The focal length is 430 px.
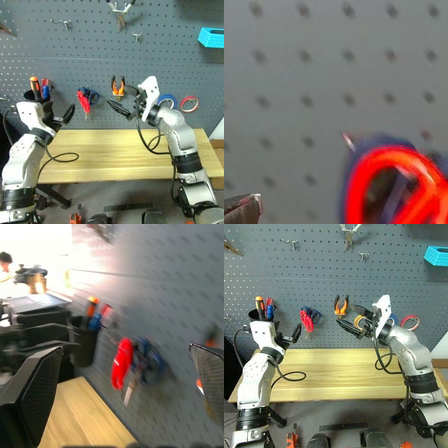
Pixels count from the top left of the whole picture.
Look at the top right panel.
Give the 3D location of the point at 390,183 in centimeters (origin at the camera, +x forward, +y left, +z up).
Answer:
(22.7, -3.0, -3.9)

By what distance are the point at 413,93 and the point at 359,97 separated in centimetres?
3.2

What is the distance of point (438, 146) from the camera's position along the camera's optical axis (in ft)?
0.846

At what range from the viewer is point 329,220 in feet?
0.852

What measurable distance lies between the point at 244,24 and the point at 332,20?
46 millimetres

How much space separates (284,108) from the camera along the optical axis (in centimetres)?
24.2

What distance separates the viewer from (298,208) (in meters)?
0.256

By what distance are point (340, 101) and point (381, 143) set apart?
1.36 inches

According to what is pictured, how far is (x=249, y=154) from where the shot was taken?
246mm

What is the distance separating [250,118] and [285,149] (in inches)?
1.04

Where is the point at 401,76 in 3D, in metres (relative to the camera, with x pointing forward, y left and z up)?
(0.245, -0.038, 0.020)

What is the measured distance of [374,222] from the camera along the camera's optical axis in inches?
9.07

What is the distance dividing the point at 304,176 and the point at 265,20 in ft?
0.294

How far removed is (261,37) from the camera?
23.3 cm

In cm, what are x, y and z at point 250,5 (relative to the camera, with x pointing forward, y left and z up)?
(22.9, 4.3, 5.3)

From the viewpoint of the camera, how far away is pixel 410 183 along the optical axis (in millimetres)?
222

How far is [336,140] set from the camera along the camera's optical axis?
24.9 centimetres
